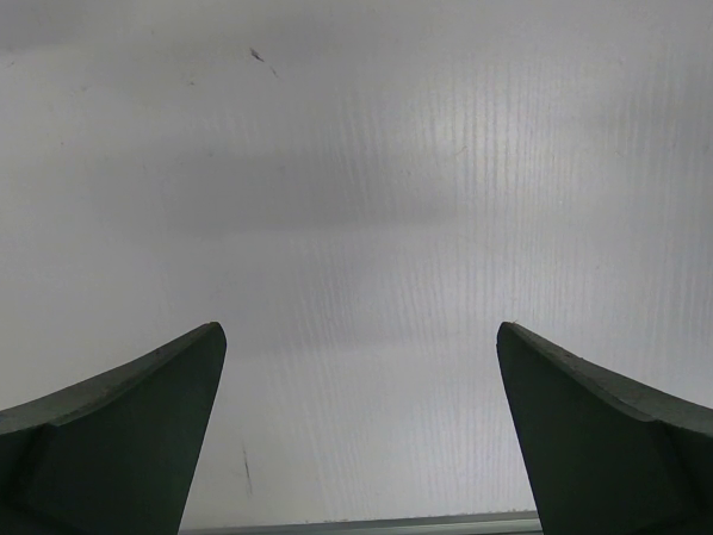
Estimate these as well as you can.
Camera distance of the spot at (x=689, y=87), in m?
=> The spot at (x=689, y=87) sits about 0.207 m away.
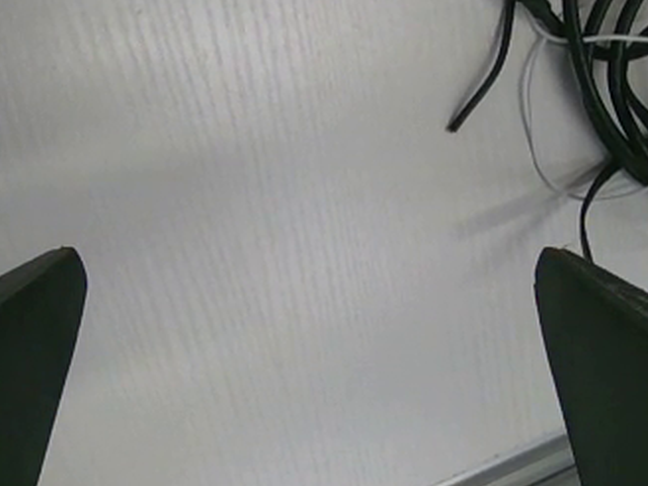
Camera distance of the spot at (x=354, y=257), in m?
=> The spot at (x=354, y=257) sits about 0.290 m away.
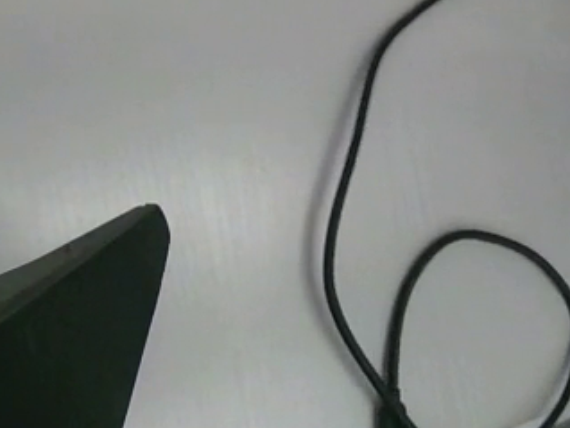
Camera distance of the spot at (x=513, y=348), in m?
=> The spot at (x=513, y=348) sits about 0.398 m away.
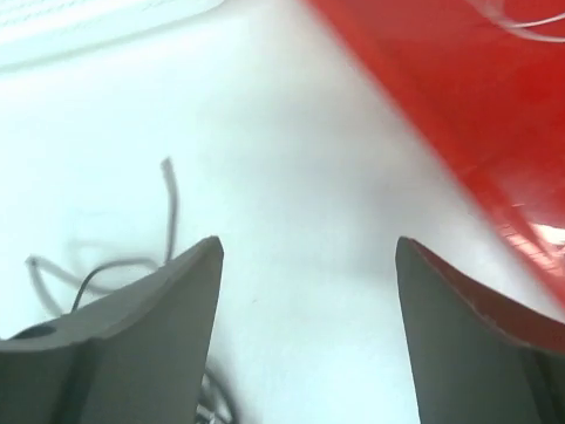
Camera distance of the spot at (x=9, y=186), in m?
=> The spot at (x=9, y=186) sits about 0.425 m away.
